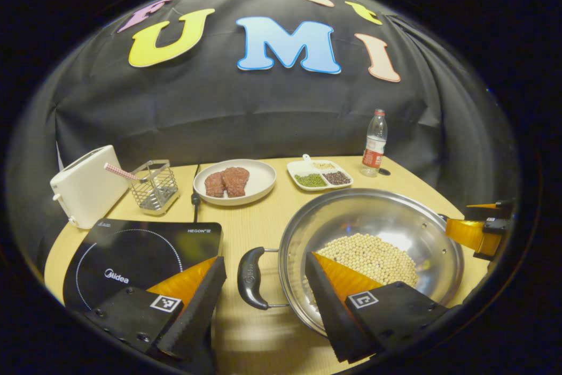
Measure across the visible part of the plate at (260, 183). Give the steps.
Real size ≈ 21.7 cm
Edges: (193, 187), (275, 177)
Size in the image = √((275 - 193)² + (187 - 177)²) = 83 px
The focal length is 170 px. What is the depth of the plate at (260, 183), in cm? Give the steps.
Distance = focal length · real size / size in the image = 170 · 21.7 / 83 = 44.4 cm
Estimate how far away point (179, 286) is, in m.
0.087
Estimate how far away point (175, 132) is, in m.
0.512
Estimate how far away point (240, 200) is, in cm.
35.0
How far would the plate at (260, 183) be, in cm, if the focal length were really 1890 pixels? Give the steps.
Distance = focal length · real size / size in the image = 1890 · 21.7 / 83 = 494.1 cm
